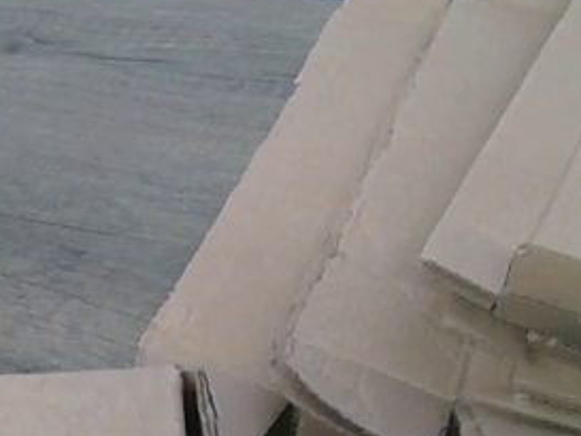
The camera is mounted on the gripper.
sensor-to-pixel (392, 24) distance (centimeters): 45.7
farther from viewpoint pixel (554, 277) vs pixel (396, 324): pixel (396, 324)
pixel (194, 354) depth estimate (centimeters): 29.3
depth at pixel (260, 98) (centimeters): 42.4
